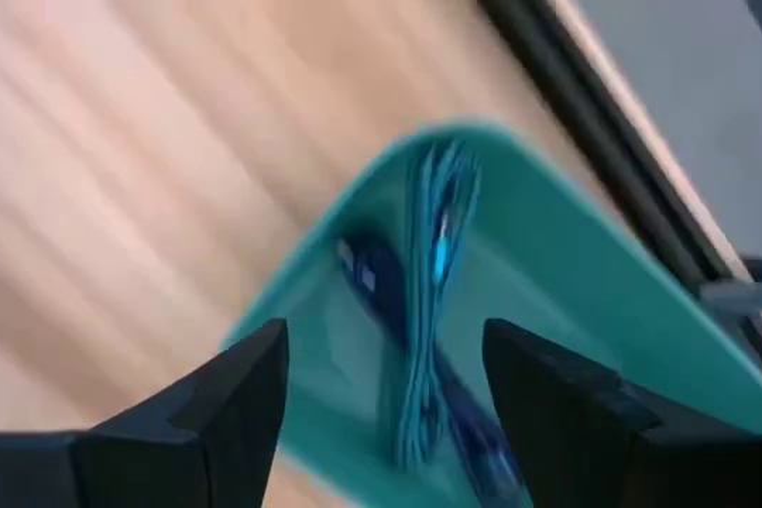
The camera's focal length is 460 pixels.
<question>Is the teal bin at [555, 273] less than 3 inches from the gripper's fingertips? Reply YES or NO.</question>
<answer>NO</answer>
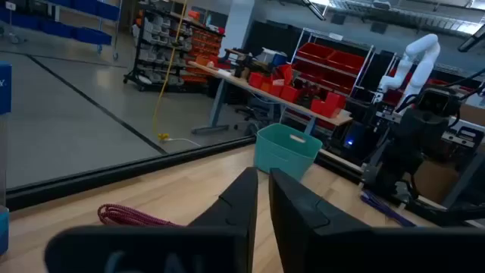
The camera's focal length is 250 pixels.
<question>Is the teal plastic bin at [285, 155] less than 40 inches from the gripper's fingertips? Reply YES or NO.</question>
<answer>YES</answer>
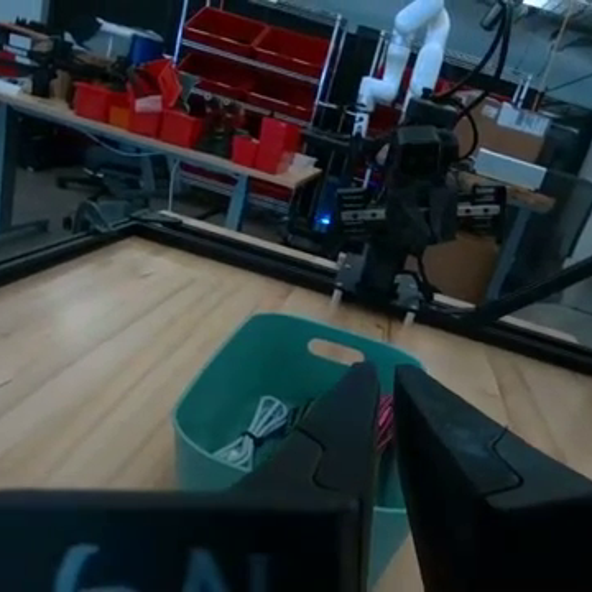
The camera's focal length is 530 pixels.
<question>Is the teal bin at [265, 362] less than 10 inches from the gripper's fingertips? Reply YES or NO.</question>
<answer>NO</answer>
